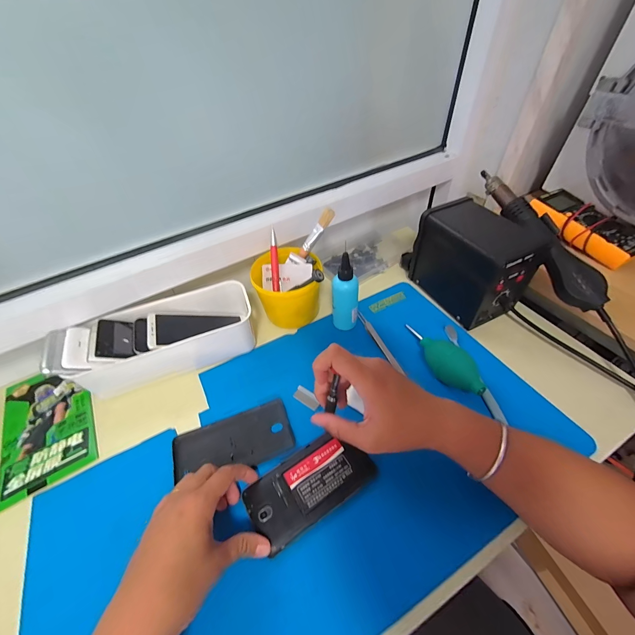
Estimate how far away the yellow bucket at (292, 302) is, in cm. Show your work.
Opposite edges: (267, 251), (303, 326)
Actual span across the line of sight ≈ 13.5 cm
Apparent span = √((303 - 267)² + (326 - 251)²) = 83 px
Focal length ≈ 300 px
Depth = focal length × actual span / apparent span = 300 × 13.5 / 83 = 48.8 cm
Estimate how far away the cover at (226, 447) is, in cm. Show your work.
Opposite edges: (173, 469), (290, 425)
Actual span across the line of sight ≈ 15.6 cm
Apparent span = √((290 - 173)² + (469 - 425)²) = 125 px
Depth = focal length × actual span / apparent span = 300 × 15.6 / 125 = 37.4 cm
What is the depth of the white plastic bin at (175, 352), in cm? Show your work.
Opposite edges: (69, 378), (252, 323)
Actual span across the line of sight ≈ 28.4 cm
Apparent span = √((252 - 69)² + (378 - 323)²) = 191 px
Depth = focal length × actual span / apparent span = 300 × 28.4 / 191 = 44.6 cm
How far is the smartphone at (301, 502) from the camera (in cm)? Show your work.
Opposite edges: (253, 527), (355, 447)
Actual span across the line of sight ≈ 14.5 cm
Apparent span = √((355 - 253)² + (527 - 447)²) = 130 px
Depth = focal length × actual span / apparent span = 300 × 14.5 / 130 = 33.5 cm
